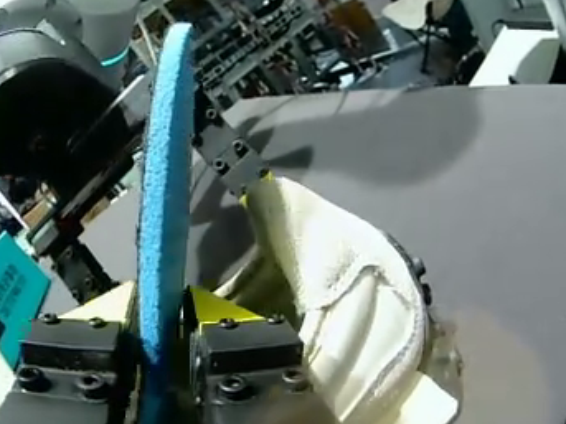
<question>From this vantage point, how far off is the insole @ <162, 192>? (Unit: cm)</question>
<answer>8.6</answer>
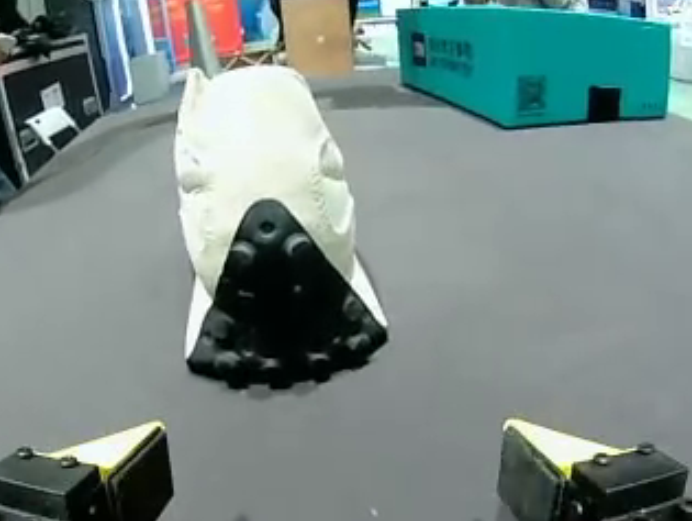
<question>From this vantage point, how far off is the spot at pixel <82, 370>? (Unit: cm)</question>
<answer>20.5</answer>
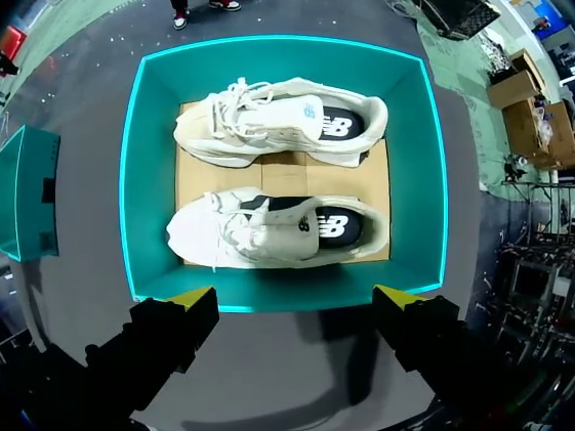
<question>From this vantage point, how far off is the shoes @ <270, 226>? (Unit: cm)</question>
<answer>23.7</answer>
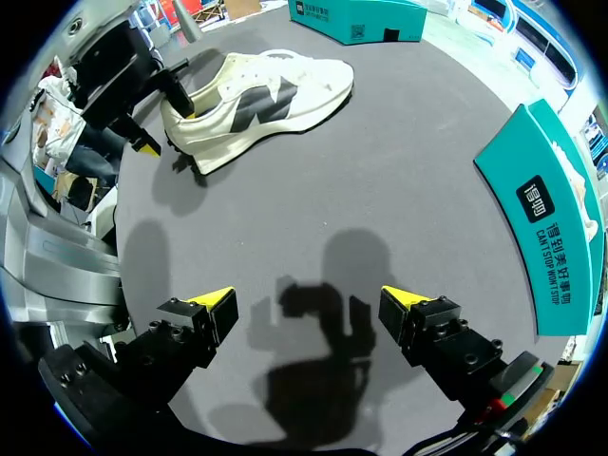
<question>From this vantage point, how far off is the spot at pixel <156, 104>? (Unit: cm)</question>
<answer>36.3</answer>
